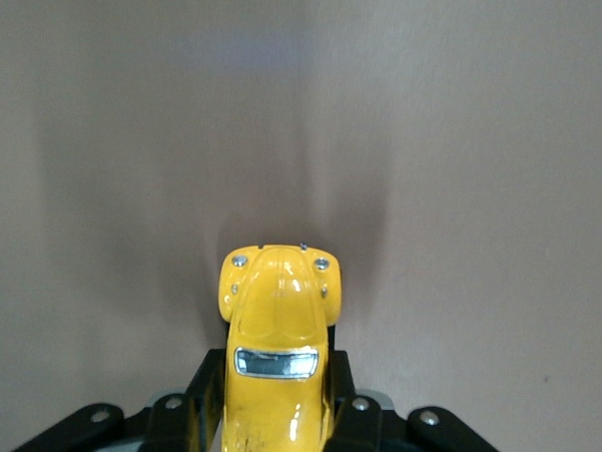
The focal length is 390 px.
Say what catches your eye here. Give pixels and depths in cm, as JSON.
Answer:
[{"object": "yellow beetle car", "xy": [278, 330], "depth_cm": 13.1}]

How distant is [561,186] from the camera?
153 millimetres

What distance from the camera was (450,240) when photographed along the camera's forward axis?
156mm

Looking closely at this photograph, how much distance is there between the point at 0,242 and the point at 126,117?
0.240 ft

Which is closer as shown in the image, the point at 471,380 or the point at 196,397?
the point at 196,397

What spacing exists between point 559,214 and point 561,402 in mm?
84

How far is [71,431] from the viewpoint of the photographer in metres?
0.102

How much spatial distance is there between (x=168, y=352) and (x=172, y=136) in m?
0.089

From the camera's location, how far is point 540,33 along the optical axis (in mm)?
144

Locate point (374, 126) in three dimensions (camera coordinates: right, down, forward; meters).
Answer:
(0.028, -0.038, 0.149)

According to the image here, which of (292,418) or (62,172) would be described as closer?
(292,418)

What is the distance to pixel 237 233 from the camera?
6.13 inches

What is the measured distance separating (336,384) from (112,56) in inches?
5.65

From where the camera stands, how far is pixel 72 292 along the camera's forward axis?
0.160 meters

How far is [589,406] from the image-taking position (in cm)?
16.7

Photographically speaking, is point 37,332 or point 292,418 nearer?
point 292,418

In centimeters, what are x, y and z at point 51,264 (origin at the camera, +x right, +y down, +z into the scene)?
(-10.2, 1.6, 15.8)

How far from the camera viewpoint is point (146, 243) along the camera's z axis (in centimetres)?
15.7
